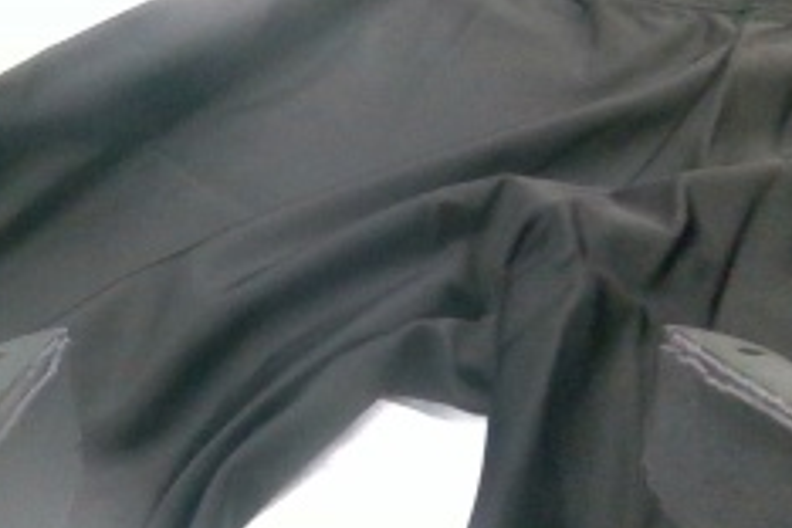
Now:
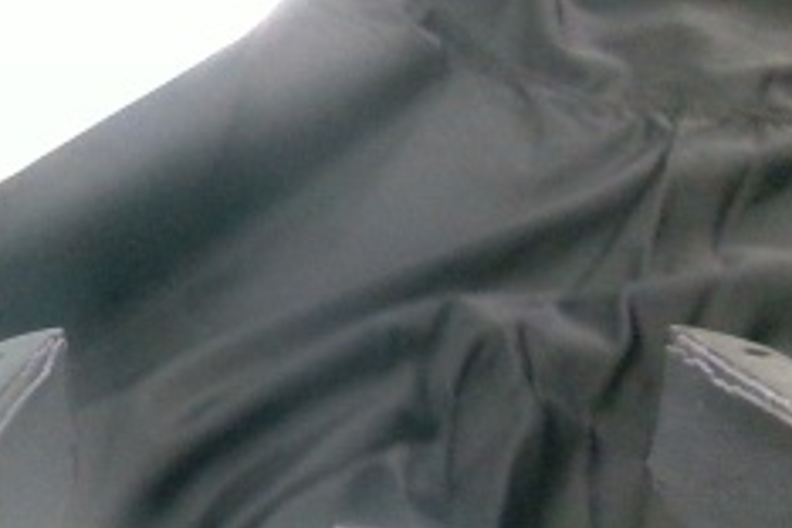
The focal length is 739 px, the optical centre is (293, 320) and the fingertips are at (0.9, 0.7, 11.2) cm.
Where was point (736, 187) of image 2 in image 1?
out of view
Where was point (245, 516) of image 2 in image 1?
[292, 377]
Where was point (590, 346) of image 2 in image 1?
[644, 230]
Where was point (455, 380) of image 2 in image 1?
[506, 255]
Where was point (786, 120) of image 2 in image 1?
out of view
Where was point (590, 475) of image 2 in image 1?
[640, 350]
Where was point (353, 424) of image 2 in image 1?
[401, 297]
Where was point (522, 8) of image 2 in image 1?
out of view
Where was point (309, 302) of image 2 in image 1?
[355, 185]
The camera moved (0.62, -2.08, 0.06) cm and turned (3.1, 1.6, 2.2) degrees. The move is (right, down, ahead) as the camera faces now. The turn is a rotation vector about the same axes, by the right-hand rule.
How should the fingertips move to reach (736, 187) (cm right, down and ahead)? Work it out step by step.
Same point in image 1: out of view, so can't triangulate
Estimated depth: about 20.5 cm
Right of the camera = (x - centre x) * depth / focal length = (736 - 293) * 20.5 / 739 = 12.3 cm
Down from the camera = (y - centre y) * depth / focal length = (187 - 320) * 20.5 / 739 = -3.7 cm
Offset = (right, down, depth) - fingertips = (12.3, -3.7, 20.5) - (0.9, 0.7, 11.2) = (11.4, -4.4, 9.3) cm
Between the fingers? no
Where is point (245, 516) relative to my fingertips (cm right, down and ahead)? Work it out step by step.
Same point in image 1: (292, 377)
Lens distortion: small
Corrected for the turn = (292, 377) rotated by (-3.1, -1.6, -2.2) degrees = (274, 418)
Disparity in y = 418 - 516 = -98 px
Pixels from centre = 418 - 320 = 98 px
Depth = (focal length * move down - pixels from centre * move ahead) / disparity = (739 * (-2.08) - 98 * 0.06) / (-98) = (-1537.12 - 5.88) / (-98) = -1543 / (-98) = 15.7 cm
Right of the camera = (x - centre x) * depth / focal length = (245 - 293) * 15.7 / 739 = -1.0 cm
Down from the camera = (y - centre y) * depth / focal length = (516 - 320) * 15.7 / 739 = 4.2 cm
Offset = (right, down, depth) - fingertips = (-1.0, 4.2, 15.7) - (0.9, 0.7, 11.2) = (-1.9, 3.5, 4.5) cm
Between the fingers? no
